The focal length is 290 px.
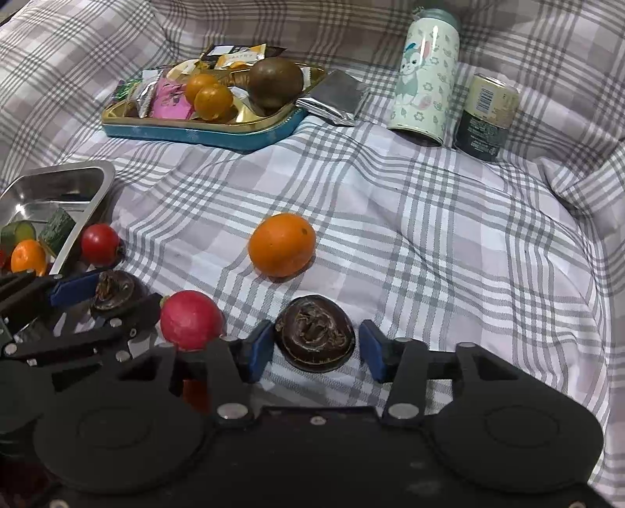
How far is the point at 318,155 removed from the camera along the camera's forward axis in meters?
0.25

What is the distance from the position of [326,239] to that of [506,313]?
139 mm

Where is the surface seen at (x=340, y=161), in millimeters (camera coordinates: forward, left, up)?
(242, -18, 81)

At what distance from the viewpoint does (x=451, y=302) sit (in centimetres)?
17.4

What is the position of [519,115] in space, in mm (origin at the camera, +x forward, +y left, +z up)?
(249, -231, 163)

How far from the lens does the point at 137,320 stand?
0.14 meters

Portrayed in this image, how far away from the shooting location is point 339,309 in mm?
134

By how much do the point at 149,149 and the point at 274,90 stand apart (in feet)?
0.50

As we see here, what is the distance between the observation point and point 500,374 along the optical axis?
67 mm

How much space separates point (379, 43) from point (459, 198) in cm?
26.3

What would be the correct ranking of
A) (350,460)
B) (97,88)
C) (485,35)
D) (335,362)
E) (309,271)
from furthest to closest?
1. (97,88)
2. (485,35)
3. (309,271)
4. (335,362)
5. (350,460)

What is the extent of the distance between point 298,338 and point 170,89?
32.7 centimetres

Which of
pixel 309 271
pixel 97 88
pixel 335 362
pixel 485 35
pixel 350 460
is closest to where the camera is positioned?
pixel 350 460

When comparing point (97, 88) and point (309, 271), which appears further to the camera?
point (97, 88)

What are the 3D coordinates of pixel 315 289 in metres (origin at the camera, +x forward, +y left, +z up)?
(0.182, 0.003, -0.021)

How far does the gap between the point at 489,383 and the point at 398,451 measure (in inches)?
1.29

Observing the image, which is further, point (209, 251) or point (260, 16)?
point (260, 16)

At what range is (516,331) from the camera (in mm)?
161

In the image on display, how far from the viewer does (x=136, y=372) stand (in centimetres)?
6.6

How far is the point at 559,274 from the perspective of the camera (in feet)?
0.59

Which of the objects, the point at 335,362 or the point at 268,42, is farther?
the point at 268,42

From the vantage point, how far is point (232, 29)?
35.2cm

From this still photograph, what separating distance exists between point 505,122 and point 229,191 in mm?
289
